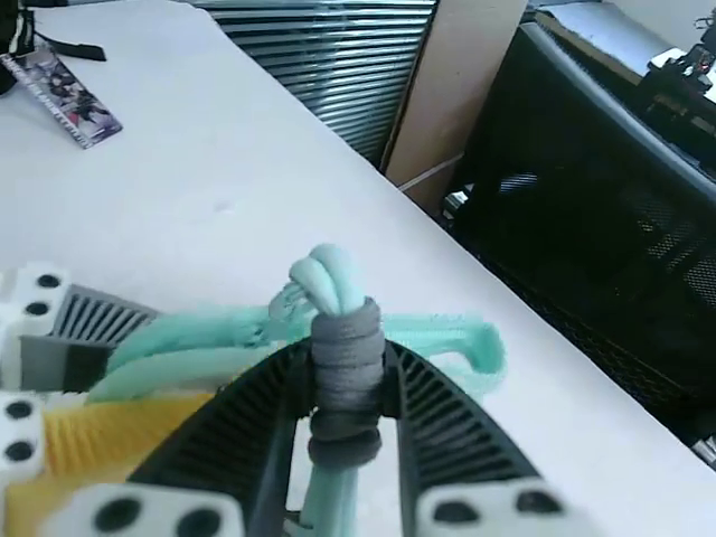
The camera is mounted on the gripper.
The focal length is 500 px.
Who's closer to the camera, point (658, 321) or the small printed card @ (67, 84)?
the small printed card @ (67, 84)
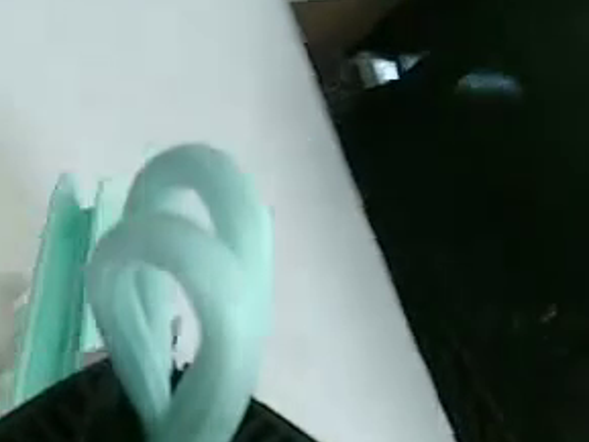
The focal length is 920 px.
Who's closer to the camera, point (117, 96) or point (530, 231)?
point (117, 96)
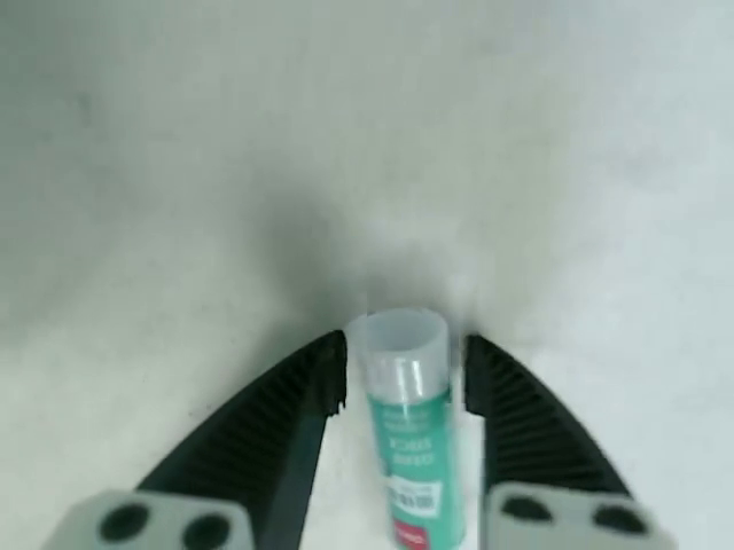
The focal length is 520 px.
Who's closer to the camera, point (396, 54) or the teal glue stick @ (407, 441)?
point (396, 54)
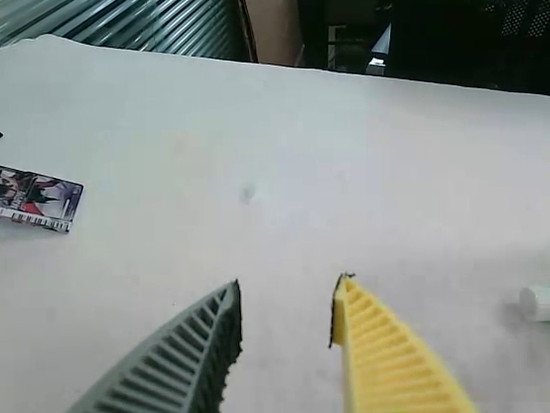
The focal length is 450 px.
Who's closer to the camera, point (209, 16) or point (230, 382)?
point (230, 382)
